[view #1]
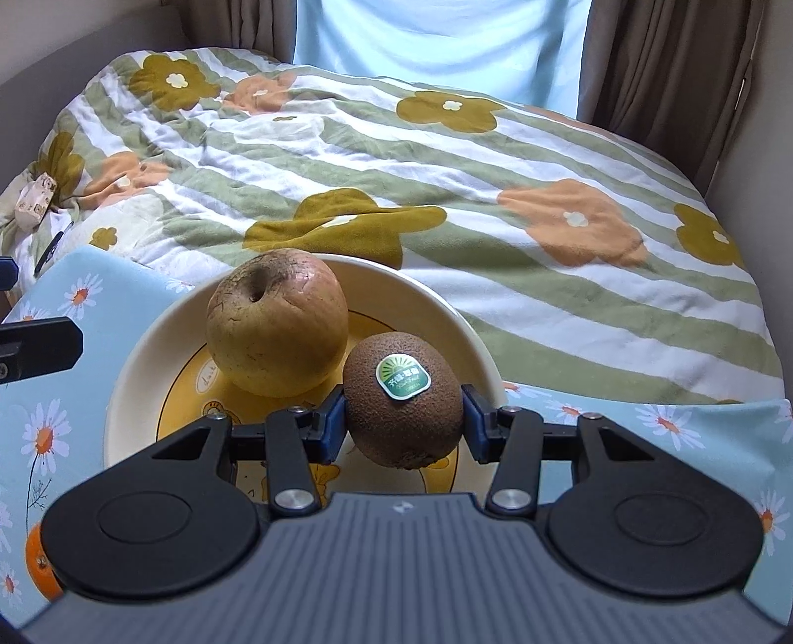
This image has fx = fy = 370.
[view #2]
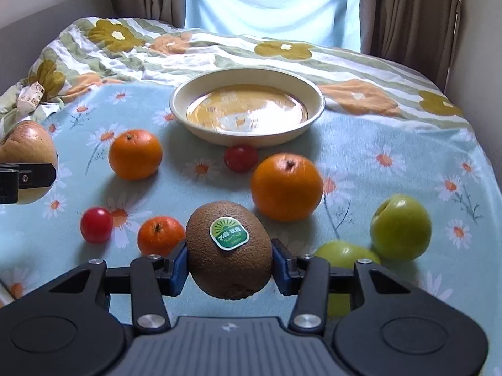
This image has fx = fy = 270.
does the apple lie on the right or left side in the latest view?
Right.

